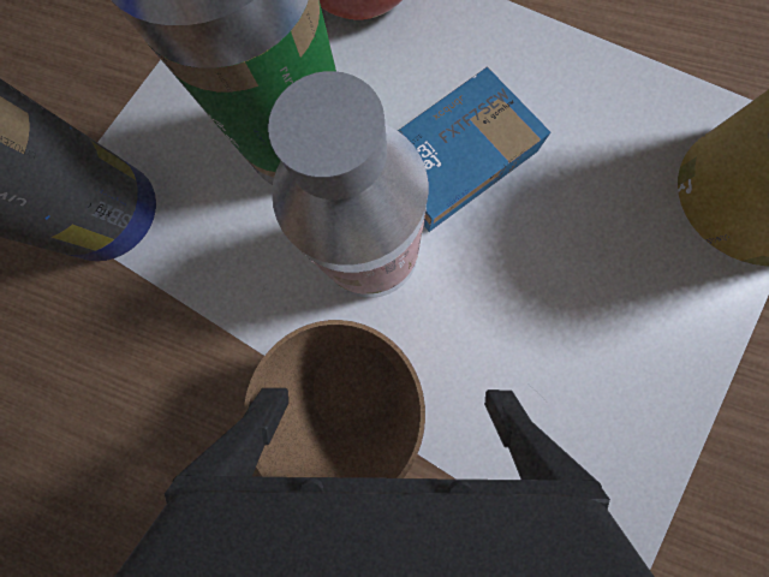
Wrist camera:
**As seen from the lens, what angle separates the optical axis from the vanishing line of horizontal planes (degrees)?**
80

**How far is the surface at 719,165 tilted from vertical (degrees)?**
1

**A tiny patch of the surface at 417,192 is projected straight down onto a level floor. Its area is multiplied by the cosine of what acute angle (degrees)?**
56

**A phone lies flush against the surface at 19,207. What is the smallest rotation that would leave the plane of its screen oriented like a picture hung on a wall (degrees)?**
0

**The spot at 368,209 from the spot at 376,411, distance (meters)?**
0.119

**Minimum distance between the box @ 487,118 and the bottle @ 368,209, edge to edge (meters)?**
0.006

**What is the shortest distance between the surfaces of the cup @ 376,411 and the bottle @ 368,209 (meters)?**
0.018

